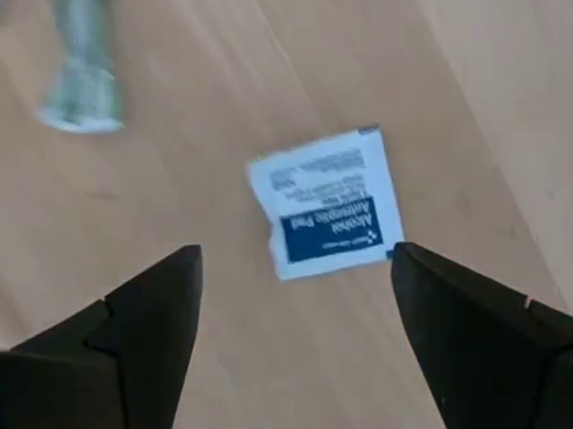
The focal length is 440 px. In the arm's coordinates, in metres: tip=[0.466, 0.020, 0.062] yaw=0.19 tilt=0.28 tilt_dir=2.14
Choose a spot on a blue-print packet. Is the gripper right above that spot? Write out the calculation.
Blue-print packet: at (329, 203)
Spot straight below the gripper: (297, 221)
Gap right in the picture ≈ 0.012 m
Gap up in the picture ≈ 0.007 m
Picture right, in the arm's axes = (cos(yaw), sin(yaw)) = (cos(0.19), sin(0.19)) = (0.982, 0.189)
Picture up, in the arm's axes = (-sin(yaw), cos(yaw)) = (-0.189, 0.982)
Move = gap right · picture right + gap up · picture up = 0.012 · (0.982, 0.189) + 0.007 · (-0.189, 0.982) = (0.010, 0.009) m
Goal = tip + move = (0.466, 0.020) + (0.010, 0.009) = (0.476, 0.029) m
Distance to move = √(0.010² + 0.009²) = 0.013 m
Lined up (within 0.02 m)? 0.013 < 0.02, so yes
